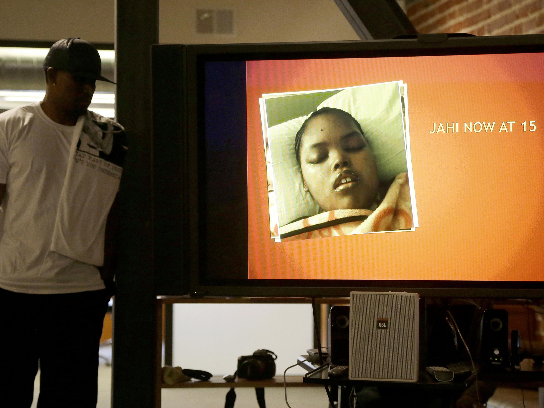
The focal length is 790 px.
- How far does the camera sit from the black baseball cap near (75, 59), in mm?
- approximately 2505 mm
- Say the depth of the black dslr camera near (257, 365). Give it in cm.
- approximately 304.8 cm
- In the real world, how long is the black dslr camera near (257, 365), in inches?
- approximately 6.5 in
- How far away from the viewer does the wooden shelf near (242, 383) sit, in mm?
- approximately 3012 mm
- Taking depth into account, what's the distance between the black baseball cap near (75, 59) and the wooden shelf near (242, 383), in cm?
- approximately 135.5 cm
